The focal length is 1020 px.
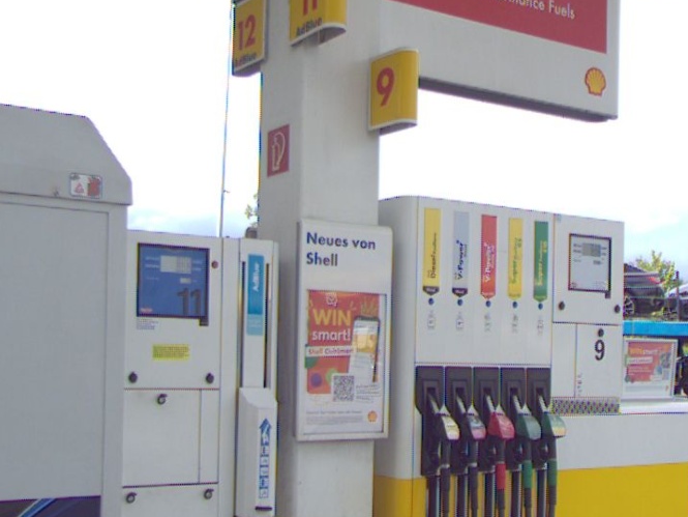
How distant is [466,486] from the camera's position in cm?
446

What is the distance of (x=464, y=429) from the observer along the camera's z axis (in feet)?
14.2

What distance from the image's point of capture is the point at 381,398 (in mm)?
4432

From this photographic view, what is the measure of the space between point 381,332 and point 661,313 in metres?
17.0

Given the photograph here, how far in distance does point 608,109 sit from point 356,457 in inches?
92.9

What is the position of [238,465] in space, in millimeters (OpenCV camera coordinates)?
(-407, 770, 3890)

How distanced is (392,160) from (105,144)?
130 centimetres

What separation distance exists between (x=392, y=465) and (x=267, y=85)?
1.66 m

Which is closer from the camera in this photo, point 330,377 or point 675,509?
point 330,377

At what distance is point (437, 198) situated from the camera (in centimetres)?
453

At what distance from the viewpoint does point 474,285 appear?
15.3 ft

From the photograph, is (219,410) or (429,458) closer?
(219,410)

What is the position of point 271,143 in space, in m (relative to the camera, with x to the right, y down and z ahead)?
(-0.31, -0.46, 4.39)

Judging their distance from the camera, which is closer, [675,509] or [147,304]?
[147,304]

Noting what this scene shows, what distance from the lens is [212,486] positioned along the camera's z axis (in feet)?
12.9

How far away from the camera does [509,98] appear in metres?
5.20

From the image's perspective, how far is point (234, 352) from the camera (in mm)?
3995

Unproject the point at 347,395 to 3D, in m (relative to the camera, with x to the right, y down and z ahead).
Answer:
(0.01, 0.56, 4.27)

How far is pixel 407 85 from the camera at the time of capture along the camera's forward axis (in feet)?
14.2

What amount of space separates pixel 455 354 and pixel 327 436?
2.36ft

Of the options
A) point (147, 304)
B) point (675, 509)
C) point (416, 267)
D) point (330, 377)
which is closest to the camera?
point (147, 304)

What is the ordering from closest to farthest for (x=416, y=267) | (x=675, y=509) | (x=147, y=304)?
(x=147, y=304) < (x=416, y=267) < (x=675, y=509)

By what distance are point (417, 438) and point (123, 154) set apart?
68.8 inches
